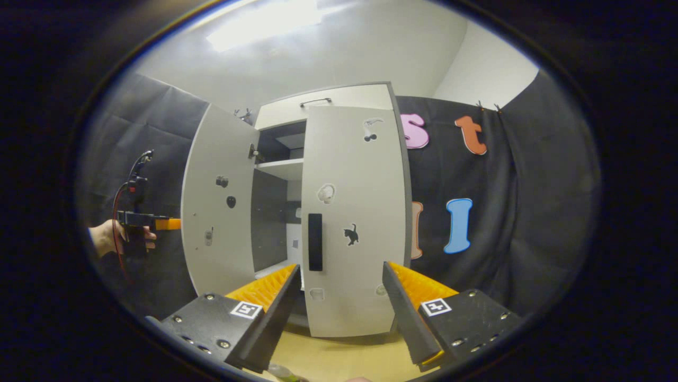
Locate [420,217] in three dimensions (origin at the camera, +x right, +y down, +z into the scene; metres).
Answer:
(0.383, 0.120, 0.738)

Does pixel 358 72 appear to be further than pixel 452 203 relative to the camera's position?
Yes

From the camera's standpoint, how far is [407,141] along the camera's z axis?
769 mm

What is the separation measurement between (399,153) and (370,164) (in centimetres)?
8.6

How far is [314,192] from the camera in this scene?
431 mm

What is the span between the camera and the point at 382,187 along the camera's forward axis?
0.414 metres

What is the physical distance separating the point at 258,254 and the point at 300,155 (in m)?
0.556

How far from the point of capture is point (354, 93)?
49.8cm

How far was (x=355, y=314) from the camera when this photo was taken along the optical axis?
0.368m

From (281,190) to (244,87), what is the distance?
1.876 metres

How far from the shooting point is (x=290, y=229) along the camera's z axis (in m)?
0.795

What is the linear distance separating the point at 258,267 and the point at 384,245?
1.583 feet

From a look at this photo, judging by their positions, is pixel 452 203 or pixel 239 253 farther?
pixel 452 203

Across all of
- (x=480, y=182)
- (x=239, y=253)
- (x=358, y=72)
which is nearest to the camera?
(x=239, y=253)

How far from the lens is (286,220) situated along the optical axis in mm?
795

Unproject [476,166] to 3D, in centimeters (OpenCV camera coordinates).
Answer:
(73.1, -17.3, 67.5)

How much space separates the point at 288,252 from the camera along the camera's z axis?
2.581 feet
